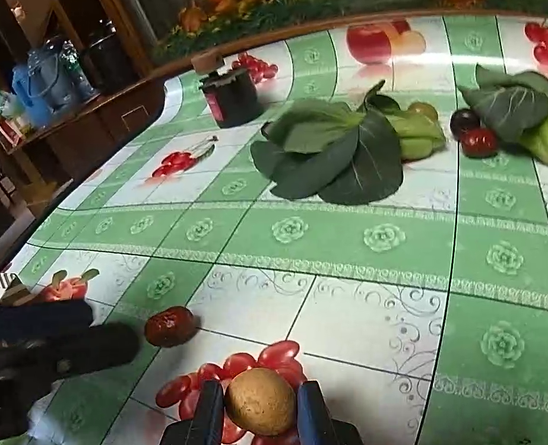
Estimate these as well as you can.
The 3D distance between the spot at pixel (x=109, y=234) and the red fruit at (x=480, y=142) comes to 30.6 centimeters.
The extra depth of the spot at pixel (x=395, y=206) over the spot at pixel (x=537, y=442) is 12.5 centimeters.
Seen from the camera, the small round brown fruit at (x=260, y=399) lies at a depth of 10.6 centimeters.
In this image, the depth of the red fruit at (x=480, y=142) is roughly 22.4 centimeters.
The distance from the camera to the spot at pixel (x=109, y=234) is 30.2 centimeters.
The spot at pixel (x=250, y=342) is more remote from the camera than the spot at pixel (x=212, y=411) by 7.2 centimeters.
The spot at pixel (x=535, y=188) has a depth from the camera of 19.2 centimeters.
